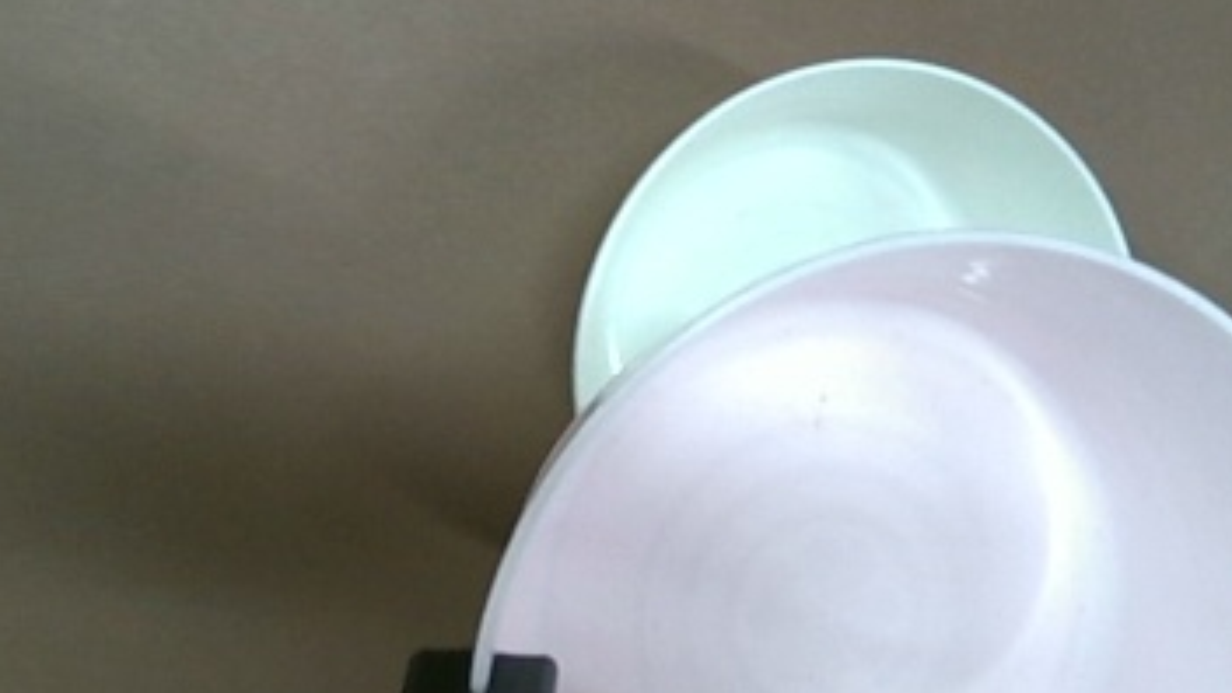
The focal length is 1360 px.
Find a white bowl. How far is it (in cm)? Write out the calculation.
Pixel: (827, 155)
Opposite edges: (592, 264), (1053, 133)
Size in pixels = √((1053 − 592)² + (264 − 133)²) = 479 px
Actual size ≈ 10.5 cm
Depth = focal length × actual size / size in pixels = 1360 × 10.5 / 479 = 29.8 cm
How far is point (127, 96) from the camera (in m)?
0.277
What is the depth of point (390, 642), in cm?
29.6
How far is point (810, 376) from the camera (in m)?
0.195
